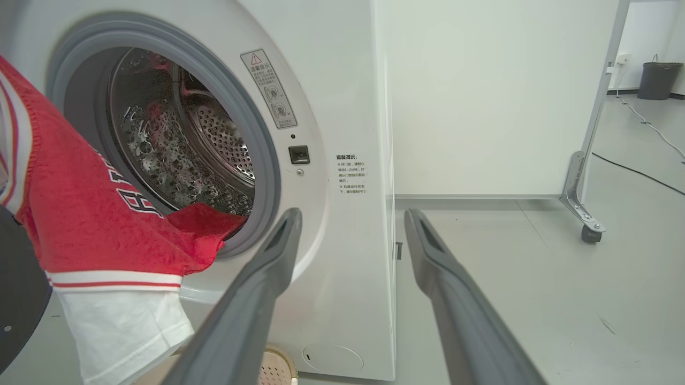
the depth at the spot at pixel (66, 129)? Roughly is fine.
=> 20 centimeters.
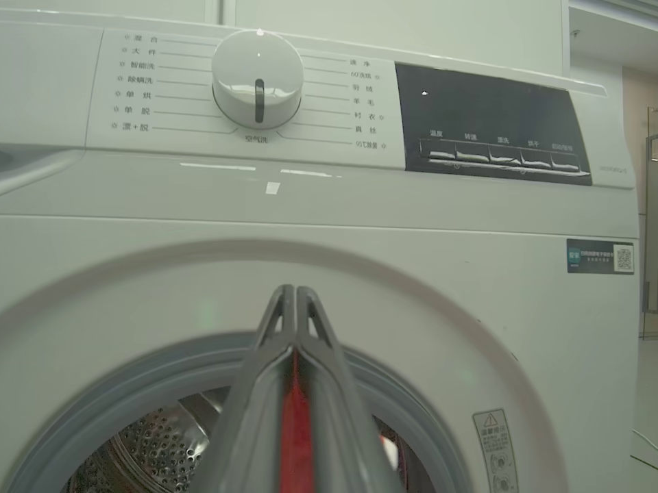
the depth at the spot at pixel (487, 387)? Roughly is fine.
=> 23 centimeters.
